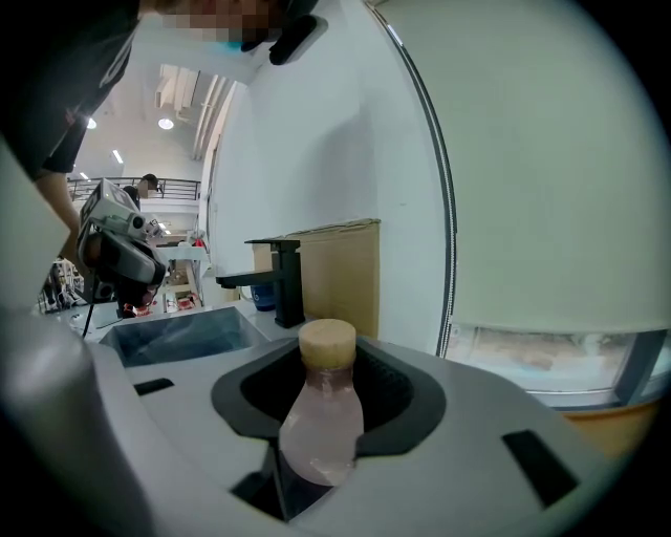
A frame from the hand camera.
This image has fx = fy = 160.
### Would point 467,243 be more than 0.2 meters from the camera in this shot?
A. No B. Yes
B. Yes

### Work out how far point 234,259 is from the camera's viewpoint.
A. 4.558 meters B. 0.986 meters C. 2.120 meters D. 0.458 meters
B. 0.986 meters

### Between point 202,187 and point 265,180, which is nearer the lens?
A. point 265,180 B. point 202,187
A. point 265,180

